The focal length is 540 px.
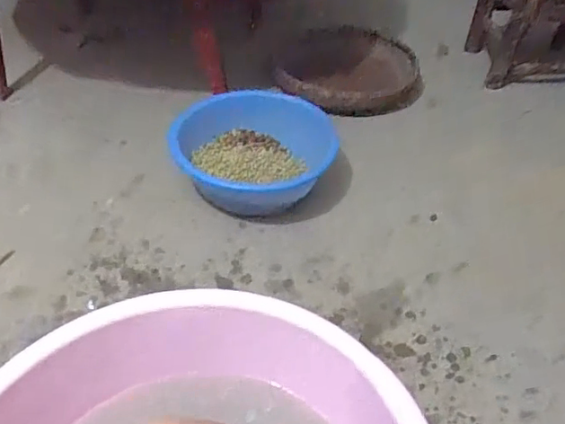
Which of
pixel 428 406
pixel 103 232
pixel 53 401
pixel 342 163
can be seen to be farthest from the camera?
pixel 342 163

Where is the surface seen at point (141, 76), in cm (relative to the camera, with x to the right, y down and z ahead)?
(-46.4, -44.5, 177.8)

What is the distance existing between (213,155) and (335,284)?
403 mm

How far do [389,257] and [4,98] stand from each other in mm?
1065

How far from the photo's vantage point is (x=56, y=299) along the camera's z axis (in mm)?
986

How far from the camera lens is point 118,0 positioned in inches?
66.08

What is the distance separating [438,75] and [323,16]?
408mm

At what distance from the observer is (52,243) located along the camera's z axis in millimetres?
1080

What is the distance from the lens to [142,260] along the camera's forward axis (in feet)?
3.483

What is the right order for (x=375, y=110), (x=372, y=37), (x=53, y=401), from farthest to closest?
1. (x=372, y=37)
2. (x=375, y=110)
3. (x=53, y=401)

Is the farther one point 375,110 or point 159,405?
point 375,110

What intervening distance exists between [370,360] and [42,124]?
105.1 cm

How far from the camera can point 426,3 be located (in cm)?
166.7

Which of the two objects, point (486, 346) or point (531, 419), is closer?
point (531, 419)

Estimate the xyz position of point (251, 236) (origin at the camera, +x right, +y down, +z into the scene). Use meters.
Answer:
(-0.063, 0.051, 1.108)

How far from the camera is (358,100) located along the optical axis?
1392mm

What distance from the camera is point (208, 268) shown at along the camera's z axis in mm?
1051

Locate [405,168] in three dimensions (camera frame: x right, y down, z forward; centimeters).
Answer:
(28.5, -10.1, 124.1)

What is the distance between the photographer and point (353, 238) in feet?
3.675

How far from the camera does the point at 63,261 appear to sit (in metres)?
1.048

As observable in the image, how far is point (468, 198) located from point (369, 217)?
0.215m

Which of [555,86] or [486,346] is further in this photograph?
[555,86]

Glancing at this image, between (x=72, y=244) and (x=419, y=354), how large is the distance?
2.297 feet
